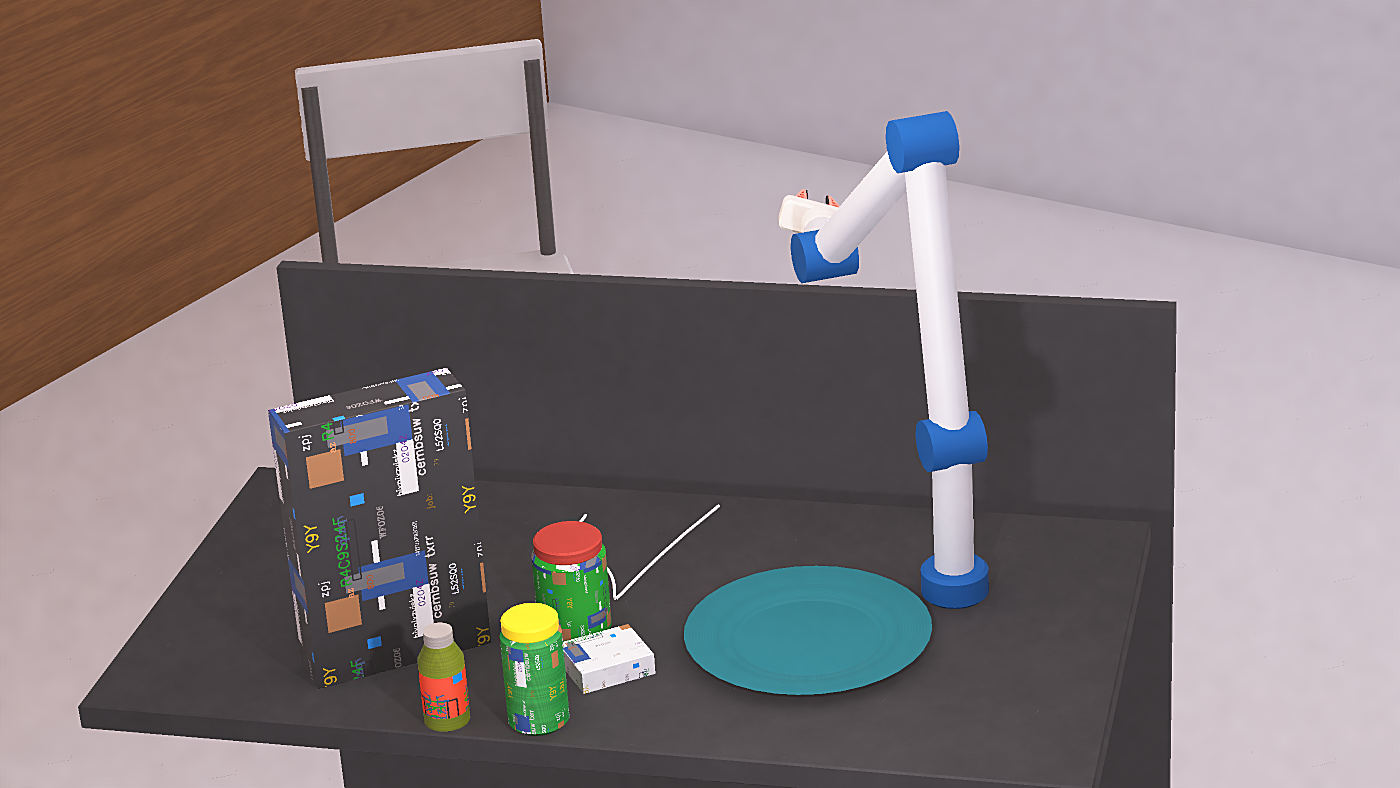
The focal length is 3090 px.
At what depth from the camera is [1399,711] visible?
480.5cm

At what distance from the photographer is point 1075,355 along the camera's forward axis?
3.572 metres

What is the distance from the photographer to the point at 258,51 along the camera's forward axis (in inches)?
253.93

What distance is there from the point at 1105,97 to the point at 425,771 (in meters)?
2.922

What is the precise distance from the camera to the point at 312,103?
5.213m

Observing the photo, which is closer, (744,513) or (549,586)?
(549,586)

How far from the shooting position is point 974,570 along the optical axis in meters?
3.324

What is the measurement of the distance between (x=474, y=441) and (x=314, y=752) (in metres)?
1.225

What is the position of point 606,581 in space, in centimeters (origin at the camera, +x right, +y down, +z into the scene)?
(-10.0, 20.0, 329.1)

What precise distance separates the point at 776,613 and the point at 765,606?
0.018m

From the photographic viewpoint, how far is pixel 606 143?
710.1cm

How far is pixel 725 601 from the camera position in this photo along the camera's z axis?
3340 millimetres

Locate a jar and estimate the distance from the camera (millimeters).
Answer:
(534, 669), 3104 millimeters

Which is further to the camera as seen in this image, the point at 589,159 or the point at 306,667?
the point at 589,159

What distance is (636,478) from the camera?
3.784 metres

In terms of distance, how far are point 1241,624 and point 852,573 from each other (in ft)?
6.053

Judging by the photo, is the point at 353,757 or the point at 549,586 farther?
the point at 353,757

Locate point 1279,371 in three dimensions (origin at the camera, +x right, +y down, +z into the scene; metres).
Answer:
(1.101, -0.043, 5.871)
